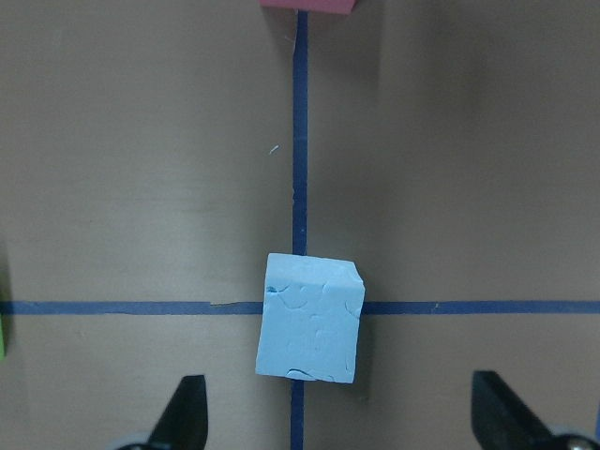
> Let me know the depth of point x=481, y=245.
312 millimetres
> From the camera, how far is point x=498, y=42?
287 millimetres
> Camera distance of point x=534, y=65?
290 millimetres
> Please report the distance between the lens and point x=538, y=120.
296 millimetres
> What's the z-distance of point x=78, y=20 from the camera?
279 millimetres
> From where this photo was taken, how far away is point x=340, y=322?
256 millimetres
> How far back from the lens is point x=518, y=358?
328 millimetres
